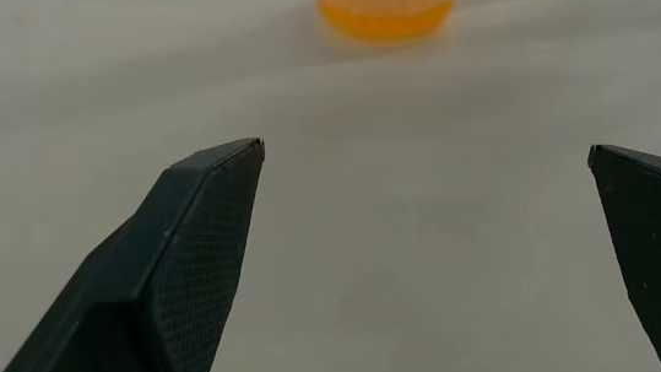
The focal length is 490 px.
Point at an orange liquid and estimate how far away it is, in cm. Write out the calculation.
Pixel: (350, 3)
Opposite edges: (318, 1), (453, 1)
Size in pixels = 453 - 318 = 135 px
Actual size: about 7.6 cm
Depth = focal length * actual size / size in pixels = 490 * 7.6 / 135 = 27.6 cm
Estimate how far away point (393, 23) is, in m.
0.256
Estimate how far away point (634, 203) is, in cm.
8.4
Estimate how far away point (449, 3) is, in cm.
27.5
